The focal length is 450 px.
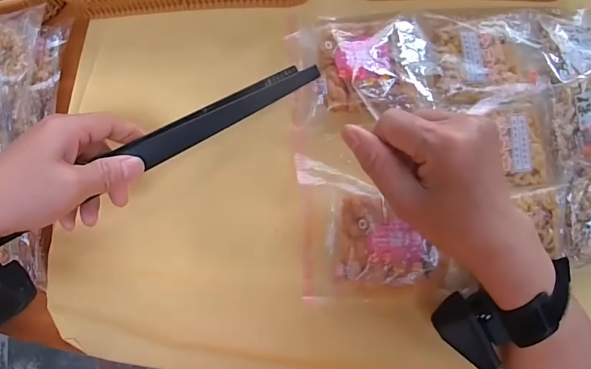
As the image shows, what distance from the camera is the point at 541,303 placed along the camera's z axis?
0.845 ft

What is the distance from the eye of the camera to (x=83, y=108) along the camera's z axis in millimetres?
356

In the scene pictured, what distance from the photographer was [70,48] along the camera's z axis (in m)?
0.373

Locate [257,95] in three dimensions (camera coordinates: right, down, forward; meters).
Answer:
(-0.027, -0.064, 0.319)

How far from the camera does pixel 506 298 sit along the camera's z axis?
0.265m

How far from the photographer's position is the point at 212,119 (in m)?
0.307

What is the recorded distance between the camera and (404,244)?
0.323 meters

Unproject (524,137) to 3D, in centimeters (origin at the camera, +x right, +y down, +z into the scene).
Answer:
(18.5, -3.0, 32.8)

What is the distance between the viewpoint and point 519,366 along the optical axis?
0.952 ft

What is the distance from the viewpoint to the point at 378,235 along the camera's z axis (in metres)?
0.323

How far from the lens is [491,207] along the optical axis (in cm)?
24.9

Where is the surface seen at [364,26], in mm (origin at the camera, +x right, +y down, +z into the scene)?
(59, -126, 350)
